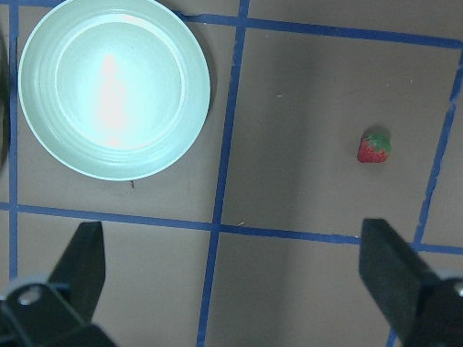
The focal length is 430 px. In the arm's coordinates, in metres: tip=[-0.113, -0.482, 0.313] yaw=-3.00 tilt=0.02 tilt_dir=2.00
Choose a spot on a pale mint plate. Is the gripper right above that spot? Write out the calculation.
Pale mint plate: pixel (114, 77)
Going straight down, the gripper lands at: (215, 96)
Offset right in the picture ≈ -0.106 m
Offset up in the picture ≈ 0.022 m
Picture right, in the arm's axes = (cos(yaw), sin(yaw)) = (cos(-3.00), sin(-3.00)) = (-0.990, -0.141)
Picture up, in the arm's axes = (-sin(yaw), cos(yaw)) = (0.141, -0.990)
Move = offset right × picture right + offset up × picture up = -0.106 × (-0.990, -0.141) + 0.022 × (0.141, -0.990) = (0.108, -0.007) m
New position = tip + move = (-0.113, -0.482) + (0.108, -0.007) = (-0.005, -0.489) m
Distance to move = √(0.108² + (-0.007)²) = 0.108 m
Lined up (within 0.02 m)? 0.108 ≥ 0.02, so no
